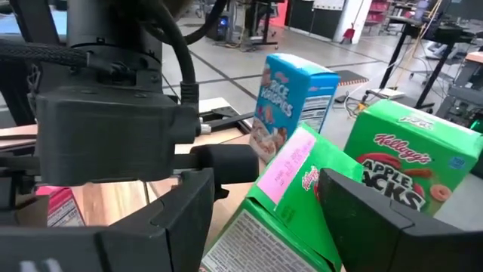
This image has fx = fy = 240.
Prompt: The red box at (64, 216) is to the right of the end effector, true? True or false?
Response: False

Prompt: The blue box at (299, 84) is to the right of the end effector, true? True or false?
Response: True

Prompt: Compute the distance along the gripper's forward axis from the finger tips to the blue box at (299, 84). Tell me briefly.
Response: Estimated 14.4 centimeters.

Prompt: Give me the range from the camera to the red box at (64, 216). Tell me briefly.
Response: It's about 27.7 centimeters away.

